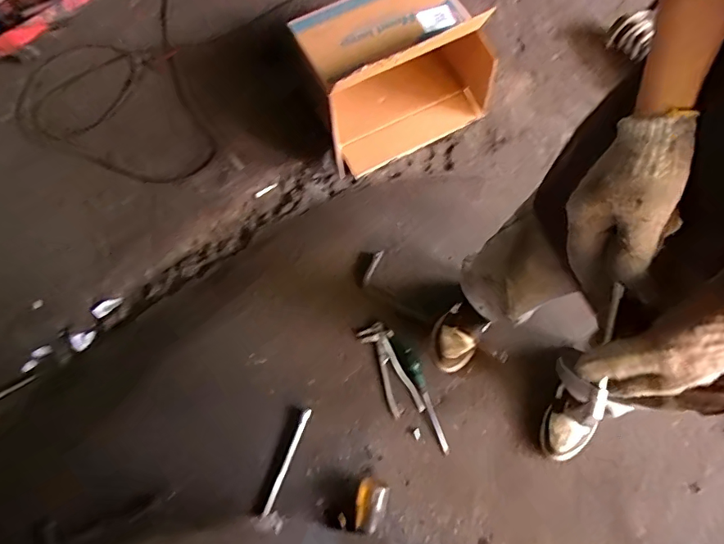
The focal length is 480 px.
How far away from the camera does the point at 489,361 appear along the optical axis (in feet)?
3.940

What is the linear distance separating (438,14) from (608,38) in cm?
59.7

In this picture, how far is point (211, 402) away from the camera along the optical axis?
48.05 inches

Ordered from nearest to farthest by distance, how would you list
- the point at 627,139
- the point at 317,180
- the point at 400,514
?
the point at 627,139 < the point at 400,514 < the point at 317,180

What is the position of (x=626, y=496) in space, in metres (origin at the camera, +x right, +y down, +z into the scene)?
(0.600, 0.509, 1.094)

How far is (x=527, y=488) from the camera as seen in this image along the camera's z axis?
111.8 cm

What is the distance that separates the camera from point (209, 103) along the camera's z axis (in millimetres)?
1652

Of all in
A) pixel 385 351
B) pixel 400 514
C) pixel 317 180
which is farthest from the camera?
pixel 317 180

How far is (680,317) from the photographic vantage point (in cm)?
36.1

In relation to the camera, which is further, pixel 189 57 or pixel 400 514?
pixel 189 57

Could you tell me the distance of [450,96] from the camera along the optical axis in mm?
1589

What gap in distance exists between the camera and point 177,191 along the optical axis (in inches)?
61.60

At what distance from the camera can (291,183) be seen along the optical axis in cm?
154.4

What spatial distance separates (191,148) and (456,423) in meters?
1.219

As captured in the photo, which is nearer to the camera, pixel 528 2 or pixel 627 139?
pixel 627 139

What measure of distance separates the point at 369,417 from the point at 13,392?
3.379 feet

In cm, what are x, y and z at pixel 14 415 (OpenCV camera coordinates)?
(-92.6, 38.3, 128.7)

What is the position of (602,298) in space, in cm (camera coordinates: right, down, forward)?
(20.7, 2.3, 41.6)

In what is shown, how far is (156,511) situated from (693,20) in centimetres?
131.1

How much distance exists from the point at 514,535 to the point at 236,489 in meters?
0.646

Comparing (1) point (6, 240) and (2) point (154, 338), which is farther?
(1) point (6, 240)

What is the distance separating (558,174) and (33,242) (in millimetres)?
1626

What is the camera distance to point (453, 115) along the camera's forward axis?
5.177ft
